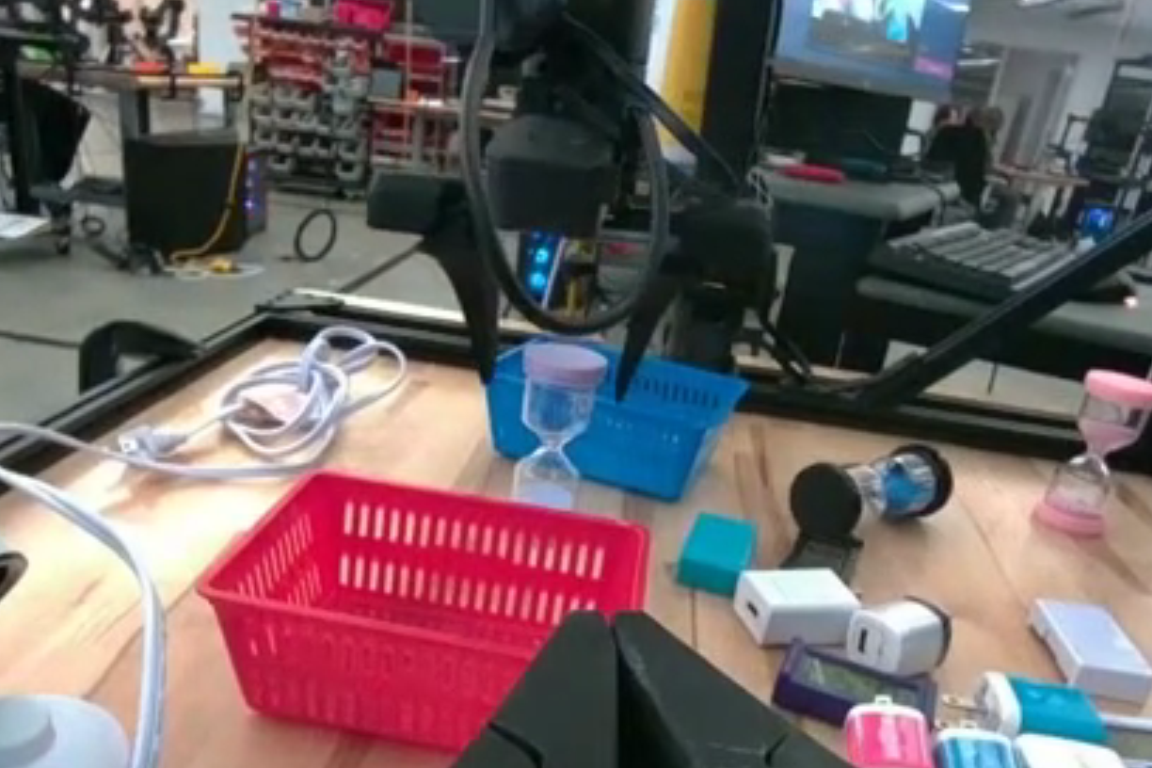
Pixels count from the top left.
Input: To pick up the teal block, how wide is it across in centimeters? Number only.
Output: 3.4
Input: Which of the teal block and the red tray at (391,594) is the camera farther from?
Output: teal block
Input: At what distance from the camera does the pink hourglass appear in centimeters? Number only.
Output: 55.7
